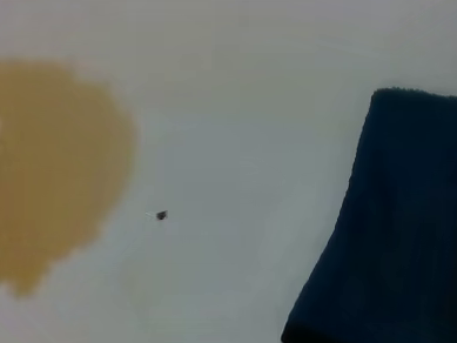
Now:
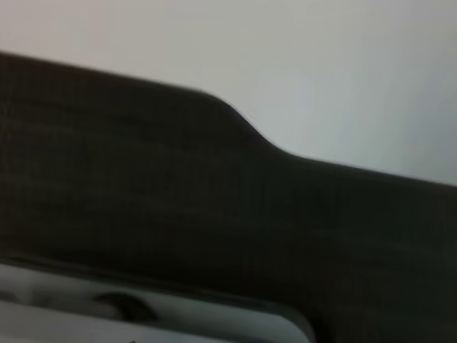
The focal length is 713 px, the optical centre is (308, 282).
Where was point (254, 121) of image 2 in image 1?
out of view
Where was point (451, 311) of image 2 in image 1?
out of view
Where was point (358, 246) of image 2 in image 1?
out of view
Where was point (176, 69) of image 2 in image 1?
out of view
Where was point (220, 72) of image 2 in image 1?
out of view
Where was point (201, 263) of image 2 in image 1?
out of view
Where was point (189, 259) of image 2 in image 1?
out of view
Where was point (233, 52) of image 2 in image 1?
out of view
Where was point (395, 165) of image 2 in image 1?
out of view
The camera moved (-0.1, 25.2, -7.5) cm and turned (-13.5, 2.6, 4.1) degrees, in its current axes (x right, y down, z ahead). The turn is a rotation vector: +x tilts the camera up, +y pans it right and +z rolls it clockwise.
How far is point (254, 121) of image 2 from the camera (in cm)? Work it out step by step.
Same point in image 1: out of view, so can't triangulate
Estimated depth ≈ 39.4 cm
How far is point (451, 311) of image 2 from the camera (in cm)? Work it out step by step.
Same point in image 1: out of view, so can't triangulate
Estimated depth ≈ 125.0 cm
